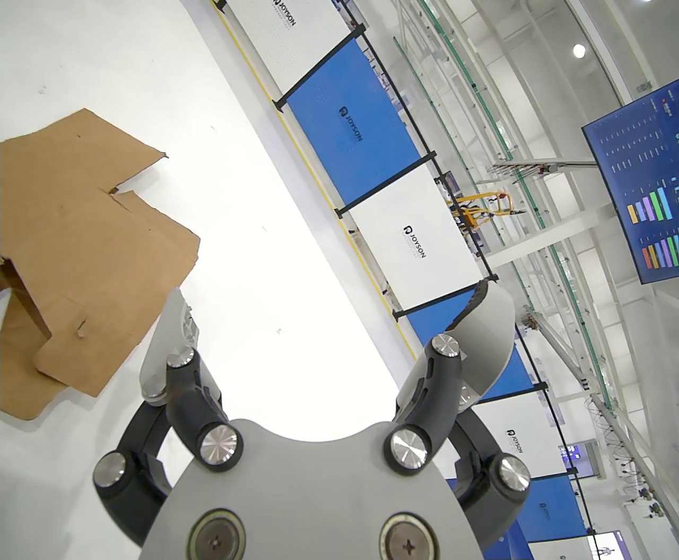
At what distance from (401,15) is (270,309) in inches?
218.07

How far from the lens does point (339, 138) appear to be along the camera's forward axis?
2.782m

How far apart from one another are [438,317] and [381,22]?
4633 millimetres

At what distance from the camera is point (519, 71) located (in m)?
3.254

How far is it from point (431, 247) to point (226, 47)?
9.376ft

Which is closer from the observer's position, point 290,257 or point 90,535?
point 90,535

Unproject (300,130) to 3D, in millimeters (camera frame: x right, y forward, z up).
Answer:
(-248, 2917, 1711)

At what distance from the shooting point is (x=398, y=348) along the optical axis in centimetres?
254.1

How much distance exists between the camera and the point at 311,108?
279.1cm

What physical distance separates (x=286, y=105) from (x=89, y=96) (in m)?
3.224

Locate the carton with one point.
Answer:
[68,256]

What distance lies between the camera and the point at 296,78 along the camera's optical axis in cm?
275.4

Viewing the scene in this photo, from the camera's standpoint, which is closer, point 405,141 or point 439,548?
point 439,548

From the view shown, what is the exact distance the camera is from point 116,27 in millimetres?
305

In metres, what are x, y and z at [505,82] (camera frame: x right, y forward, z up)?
(2.763, 3.433, 2.906)

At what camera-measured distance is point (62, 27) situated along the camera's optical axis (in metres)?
0.238

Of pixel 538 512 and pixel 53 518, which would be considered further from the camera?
pixel 538 512

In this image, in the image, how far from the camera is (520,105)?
11.239 feet
